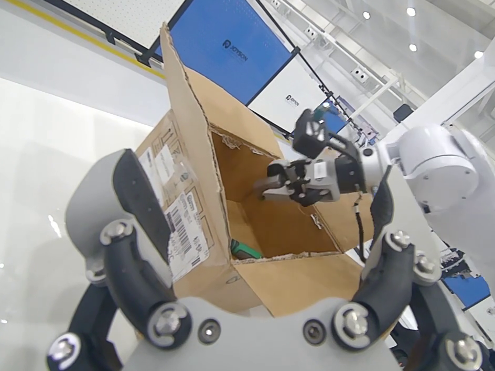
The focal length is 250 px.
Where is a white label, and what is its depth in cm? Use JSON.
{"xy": [187, 248], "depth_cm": 25.6}
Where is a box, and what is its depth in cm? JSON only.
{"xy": [297, 239], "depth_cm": 50.9}
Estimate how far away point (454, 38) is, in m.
6.278
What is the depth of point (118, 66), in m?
1.930
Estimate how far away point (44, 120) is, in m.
0.364
